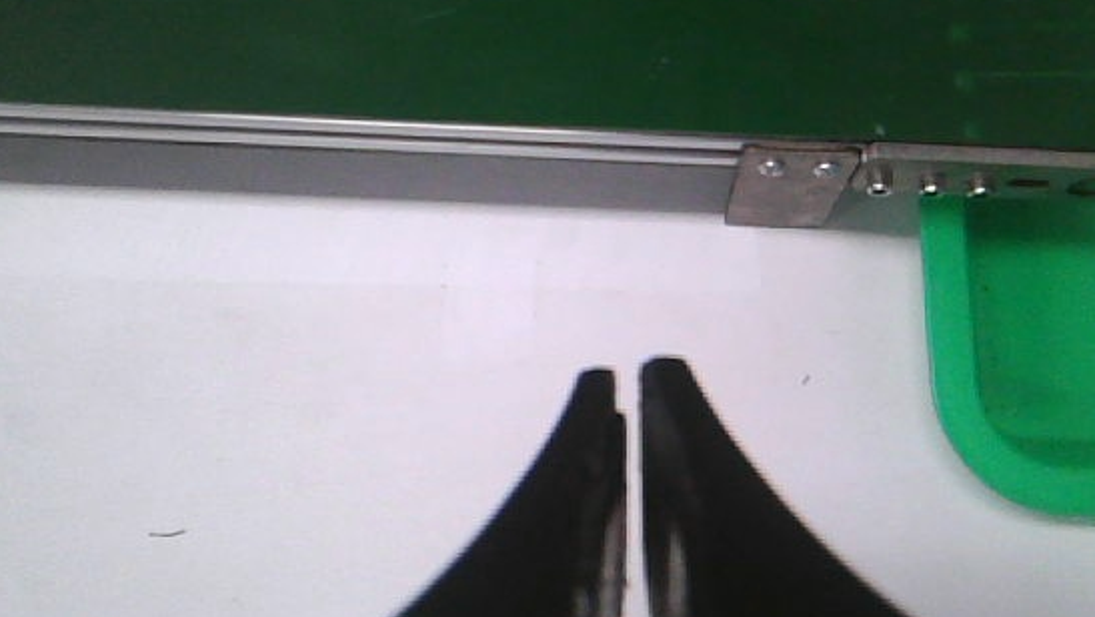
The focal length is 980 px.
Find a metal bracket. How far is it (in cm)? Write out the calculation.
Pixel: (789, 185)
Endpoints: (733, 186), (845, 186)
Size in the image = 845 - 733 = 112 px
Real size: about 3.4 cm
Depth = focal length * real size / size in the image = 980 * 3.4 / 112 = 29.8 cm
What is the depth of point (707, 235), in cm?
34.2
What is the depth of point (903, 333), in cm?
33.0
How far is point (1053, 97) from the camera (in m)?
0.28
